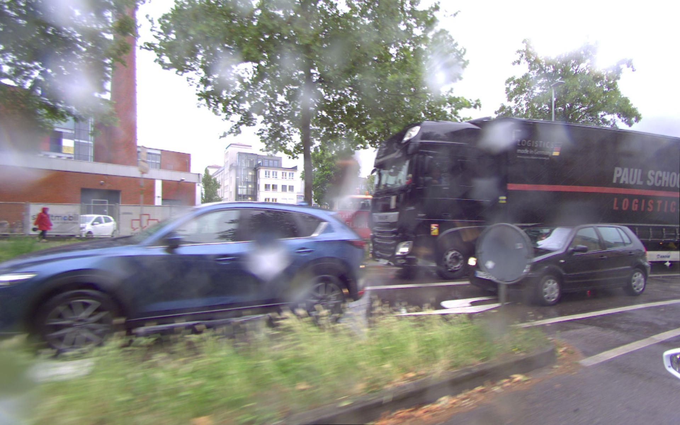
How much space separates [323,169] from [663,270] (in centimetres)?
3015

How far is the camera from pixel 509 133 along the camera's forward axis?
900cm

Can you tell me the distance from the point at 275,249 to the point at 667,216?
42.0 ft

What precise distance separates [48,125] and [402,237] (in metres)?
16.6

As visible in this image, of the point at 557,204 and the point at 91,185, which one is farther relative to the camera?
the point at 91,185

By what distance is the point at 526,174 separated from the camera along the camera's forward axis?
908 centimetres

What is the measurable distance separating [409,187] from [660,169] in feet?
28.2

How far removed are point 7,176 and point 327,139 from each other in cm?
2134

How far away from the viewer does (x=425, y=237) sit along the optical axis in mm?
8321

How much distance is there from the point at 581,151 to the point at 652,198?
10.0ft

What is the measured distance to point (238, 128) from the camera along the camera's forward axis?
572 inches

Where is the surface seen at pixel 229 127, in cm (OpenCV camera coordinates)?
(-484, -359, 1487)

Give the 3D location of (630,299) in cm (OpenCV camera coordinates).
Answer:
(500, 141, 607)

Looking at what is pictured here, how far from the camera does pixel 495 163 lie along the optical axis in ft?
30.0

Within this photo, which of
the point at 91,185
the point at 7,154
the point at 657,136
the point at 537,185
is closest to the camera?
the point at 537,185

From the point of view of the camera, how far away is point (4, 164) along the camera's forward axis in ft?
72.8

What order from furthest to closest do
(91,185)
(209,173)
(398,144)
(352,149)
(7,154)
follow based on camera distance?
(209,173)
(91,185)
(7,154)
(352,149)
(398,144)

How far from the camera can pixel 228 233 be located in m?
4.22

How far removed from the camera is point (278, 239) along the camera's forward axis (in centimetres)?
445

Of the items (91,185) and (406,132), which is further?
(91,185)

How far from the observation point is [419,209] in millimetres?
8067

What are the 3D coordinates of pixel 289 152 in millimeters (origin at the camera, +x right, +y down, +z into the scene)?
(-2673, -3033, 17461)

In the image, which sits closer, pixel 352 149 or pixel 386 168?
pixel 386 168
